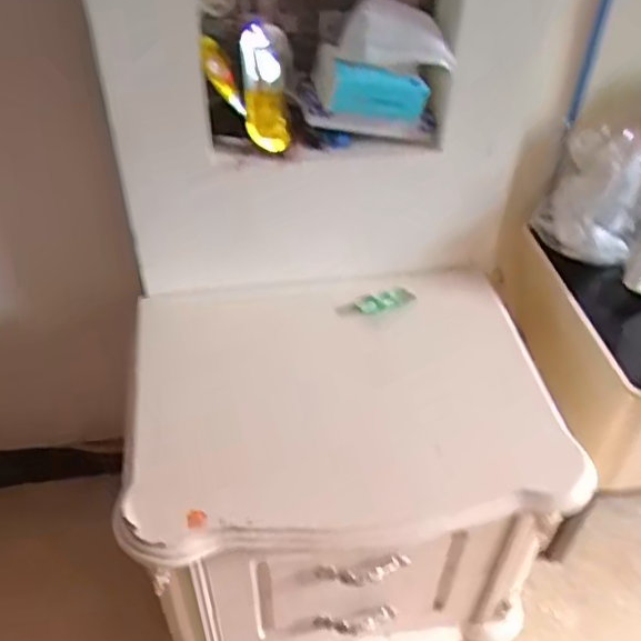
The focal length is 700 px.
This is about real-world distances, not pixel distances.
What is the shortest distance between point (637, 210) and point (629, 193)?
2.7cm

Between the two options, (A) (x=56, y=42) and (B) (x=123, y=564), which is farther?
(B) (x=123, y=564)

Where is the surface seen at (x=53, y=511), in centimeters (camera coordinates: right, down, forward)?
(-51.8, 37.1, 135.3)

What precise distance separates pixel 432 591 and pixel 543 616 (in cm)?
36.3

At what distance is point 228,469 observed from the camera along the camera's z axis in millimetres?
1054

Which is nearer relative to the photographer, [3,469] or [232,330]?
[232,330]

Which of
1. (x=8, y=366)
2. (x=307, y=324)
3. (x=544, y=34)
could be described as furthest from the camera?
(x=8, y=366)

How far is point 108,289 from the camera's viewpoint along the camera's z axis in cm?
109.7

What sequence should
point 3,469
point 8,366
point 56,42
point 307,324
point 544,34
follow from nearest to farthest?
point 56,42 → point 544,34 → point 307,324 → point 8,366 → point 3,469

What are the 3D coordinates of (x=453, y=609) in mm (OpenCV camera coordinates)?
(190, 412, 993)

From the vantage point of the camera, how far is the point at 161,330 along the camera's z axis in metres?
1.035

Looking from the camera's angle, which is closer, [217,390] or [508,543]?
[508,543]

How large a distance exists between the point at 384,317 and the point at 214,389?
0.279 m

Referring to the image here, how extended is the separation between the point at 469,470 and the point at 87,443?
75.5 centimetres

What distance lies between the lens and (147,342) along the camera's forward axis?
1.042m

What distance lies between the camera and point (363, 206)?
95.0cm

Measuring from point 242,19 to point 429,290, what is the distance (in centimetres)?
43.1

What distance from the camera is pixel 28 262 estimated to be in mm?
1016

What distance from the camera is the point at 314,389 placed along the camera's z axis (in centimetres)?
102.8

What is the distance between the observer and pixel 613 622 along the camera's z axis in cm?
117.8

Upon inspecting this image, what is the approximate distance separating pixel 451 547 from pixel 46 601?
0.767 m

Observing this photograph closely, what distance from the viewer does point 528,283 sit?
1185 mm

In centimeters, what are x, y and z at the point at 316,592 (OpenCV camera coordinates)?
(-0.6, 36.7, 93.7)
